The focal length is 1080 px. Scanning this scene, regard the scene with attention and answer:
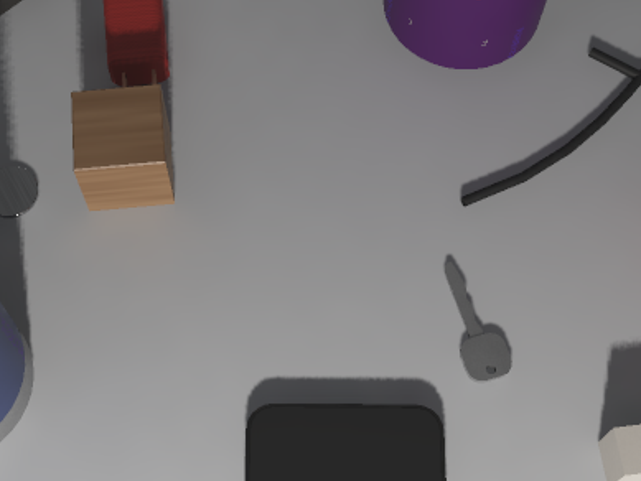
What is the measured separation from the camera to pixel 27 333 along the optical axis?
0.426m

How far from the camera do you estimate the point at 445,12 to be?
0.444m

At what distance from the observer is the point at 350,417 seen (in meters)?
0.407

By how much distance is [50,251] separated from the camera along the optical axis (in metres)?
0.442

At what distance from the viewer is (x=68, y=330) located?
1.402 ft

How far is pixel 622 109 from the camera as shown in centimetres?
47.6

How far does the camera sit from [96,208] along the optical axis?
0.447 m

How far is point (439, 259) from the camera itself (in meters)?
0.444
